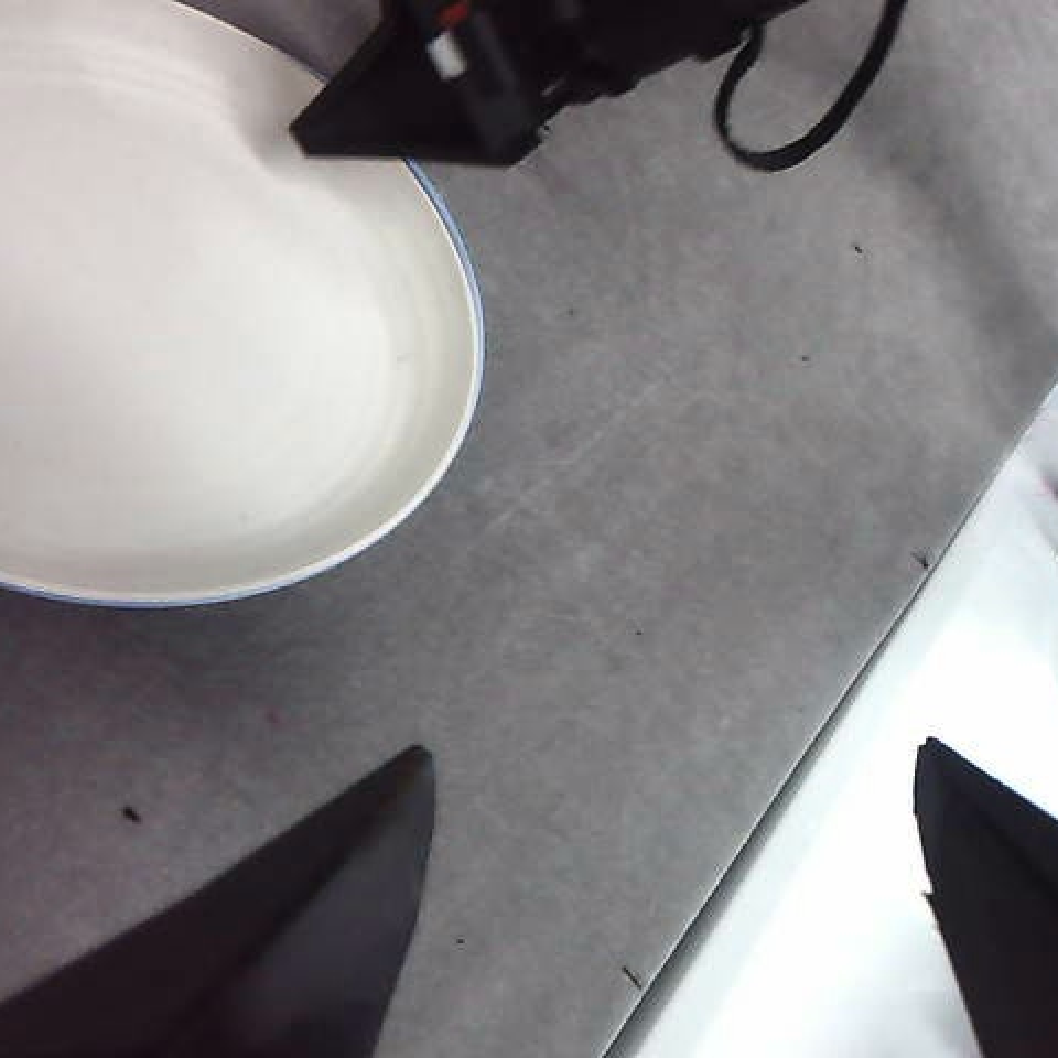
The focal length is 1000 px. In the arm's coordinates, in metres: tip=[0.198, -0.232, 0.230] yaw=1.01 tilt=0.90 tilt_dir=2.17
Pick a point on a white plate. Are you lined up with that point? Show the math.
White plate: pixel (177, 353)
Going straight down, the gripper lands at: (366, 909)
Gap right in the image: about -0.079 m
Gap up in the image: about 0.154 m
Image right, in the arm's axes = (cos(yaw), sin(yaw)) = (cos(1.01), sin(1.01)) = (0.532, 0.847)
Image up, in the arm's axes = (-sin(yaw), cos(yaw)) = (-0.847, 0.532)
Move = gap right * image right + gap up * image up = -0.079 * (0.532, 0.847) + 0.154 * (-0.847, 0.532) = (-0.172, 0.015) m
Goal = tip + move = (0.198, -0.232) + (-0.172, 0.015) = (0.026, -0.217) m
Length of the move = sqrt((-0.172)^2 + 0.015^2) = 0.173 m
Lined up (within 0.02 m)? 0.173 >= 0.02, so no
